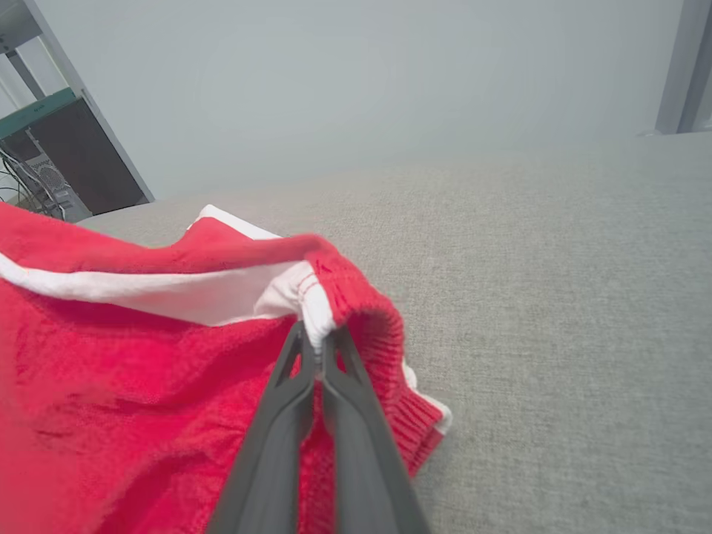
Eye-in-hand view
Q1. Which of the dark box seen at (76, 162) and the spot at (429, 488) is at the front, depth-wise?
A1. The spot at (429, 488).

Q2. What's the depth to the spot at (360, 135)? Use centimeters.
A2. About 60.6 cm.

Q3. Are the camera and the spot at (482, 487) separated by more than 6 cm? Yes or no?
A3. Yes.

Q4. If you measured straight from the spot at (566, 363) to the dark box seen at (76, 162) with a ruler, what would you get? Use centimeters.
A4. About 134.0 cm.

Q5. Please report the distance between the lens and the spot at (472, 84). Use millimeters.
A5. About 528 mm.

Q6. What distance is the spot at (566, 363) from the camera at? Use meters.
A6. About 0.161 m.

